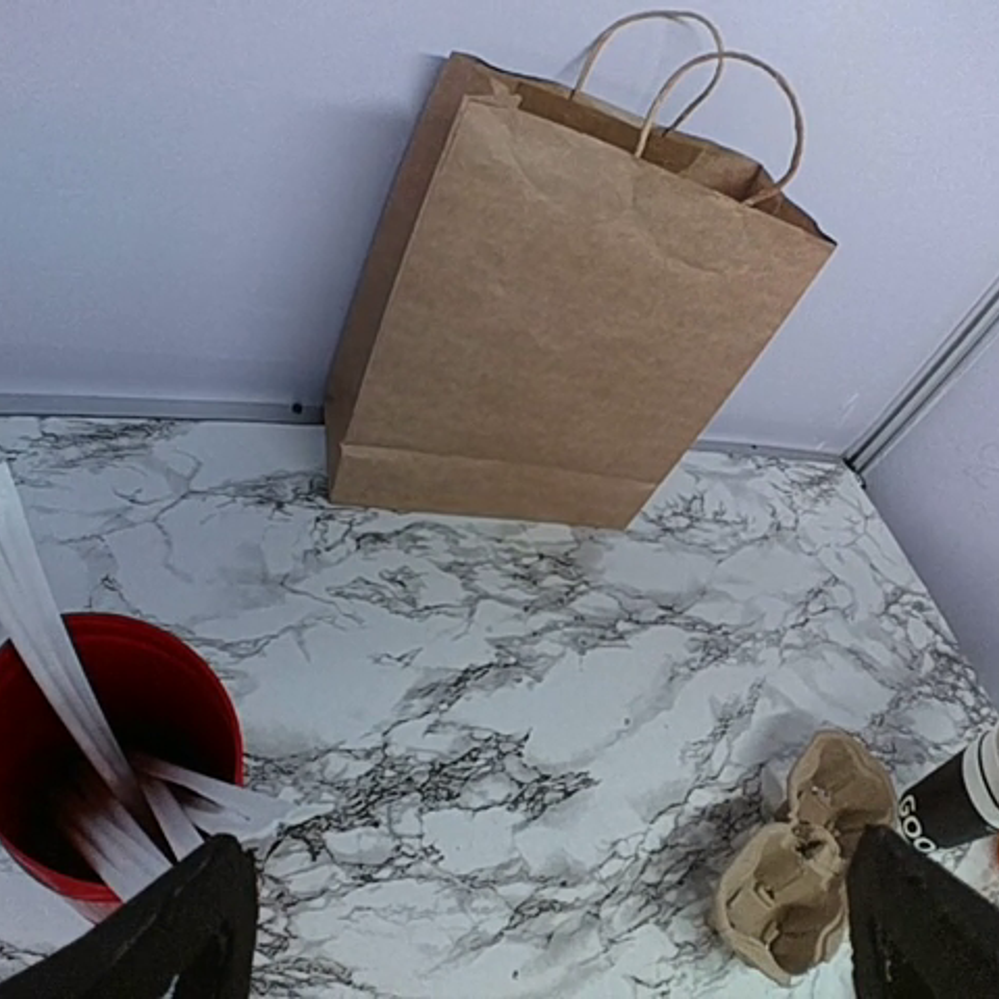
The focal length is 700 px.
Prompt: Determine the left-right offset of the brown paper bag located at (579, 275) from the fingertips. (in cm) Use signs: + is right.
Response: 1.8

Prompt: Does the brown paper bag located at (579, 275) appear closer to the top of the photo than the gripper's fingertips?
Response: yes

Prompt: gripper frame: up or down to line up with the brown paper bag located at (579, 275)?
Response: up

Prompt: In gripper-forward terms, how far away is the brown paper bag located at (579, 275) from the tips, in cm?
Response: 34.7

